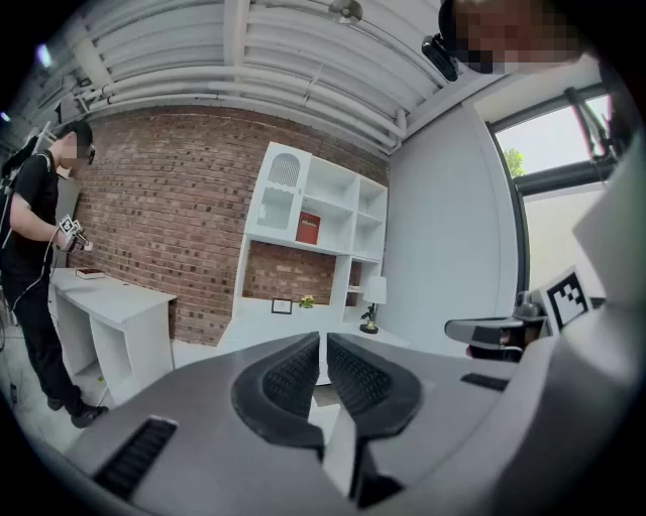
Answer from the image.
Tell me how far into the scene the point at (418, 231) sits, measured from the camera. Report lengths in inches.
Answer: Around 48.2in.
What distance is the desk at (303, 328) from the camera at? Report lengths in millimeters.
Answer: About 880mm from the camera.
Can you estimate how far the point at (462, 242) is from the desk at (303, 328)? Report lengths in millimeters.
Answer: They're about 1245mm apart.
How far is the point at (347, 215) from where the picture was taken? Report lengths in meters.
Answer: Looks like 1.153m.
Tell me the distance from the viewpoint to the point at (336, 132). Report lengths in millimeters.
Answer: About 1369mm from the camera.
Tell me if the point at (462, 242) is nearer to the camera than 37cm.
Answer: no
